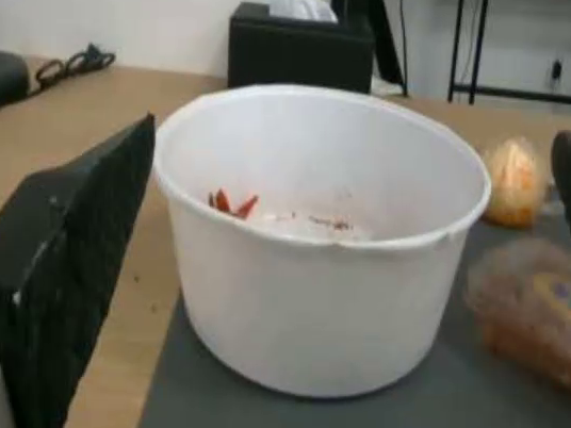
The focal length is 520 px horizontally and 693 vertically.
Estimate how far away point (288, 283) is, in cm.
27.4
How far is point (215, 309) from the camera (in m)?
0.306
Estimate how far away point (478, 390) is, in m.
0.331
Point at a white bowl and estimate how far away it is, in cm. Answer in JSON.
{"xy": [321, 310], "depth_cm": 28.0}
